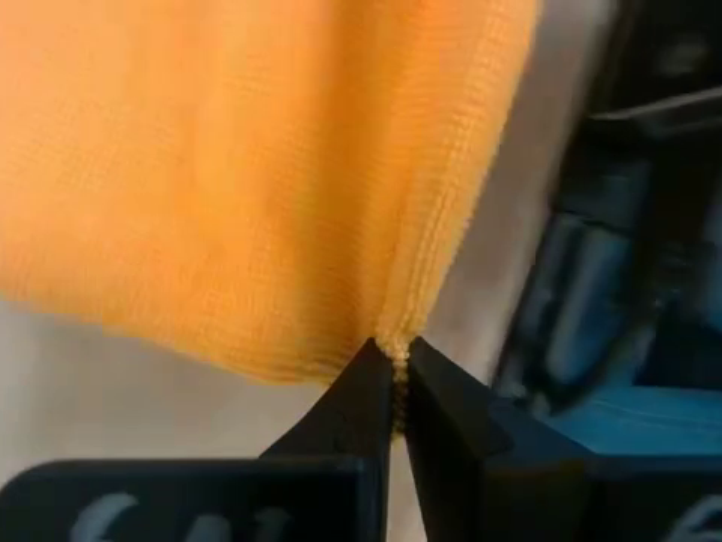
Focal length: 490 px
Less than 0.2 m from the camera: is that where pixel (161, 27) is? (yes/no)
yes
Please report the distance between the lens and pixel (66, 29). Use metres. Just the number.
0.109
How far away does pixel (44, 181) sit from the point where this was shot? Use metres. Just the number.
0.107
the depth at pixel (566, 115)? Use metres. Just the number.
0.137
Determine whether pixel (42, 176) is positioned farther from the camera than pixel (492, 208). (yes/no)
no
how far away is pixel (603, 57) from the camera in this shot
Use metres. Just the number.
0.131
